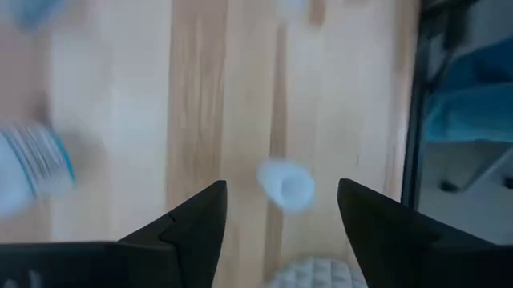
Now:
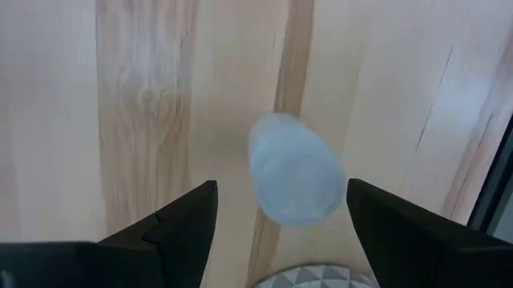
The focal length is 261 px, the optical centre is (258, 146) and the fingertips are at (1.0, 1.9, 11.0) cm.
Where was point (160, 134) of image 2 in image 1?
[202, 177]
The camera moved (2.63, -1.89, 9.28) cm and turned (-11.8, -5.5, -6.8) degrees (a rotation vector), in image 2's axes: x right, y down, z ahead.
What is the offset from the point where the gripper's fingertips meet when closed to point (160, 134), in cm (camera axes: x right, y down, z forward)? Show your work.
In image 1: (202, 177)
Lens distortion: small
With the camera's turn undone = (202, 177) rotated by (11.8, 5.5, 6.8) degrees = (228, 118)
Disparity in x = 228 - 160 = 68 px
Pixels from centre = 228 - 258 = -30 px
Depth = (focal length * move right - pixels from centre * move ahead) / disparity = (261 * 2.63 - (-30) * 9.28) / 68 = (686.43 - (-278.4)) / 68 = 964.83 / 68 = 14.2 cm
Right of the camera = (x - centre x) * depth / focal length = (160 - 258) * 14.2 / 261 = -5.3 cm
Down from the camera = (y - centre y) * depth / focal length = (134 - 146) * 14.2 / 261 = -0.7 cm
Offset = (right, down, depth) - fingertips = (-5.3, -0.7, 14.2) - (1.0, 1.9, 11.0) = (-6.3, -2.6, 3.2) cm
Is that point where the fingertips would close? no
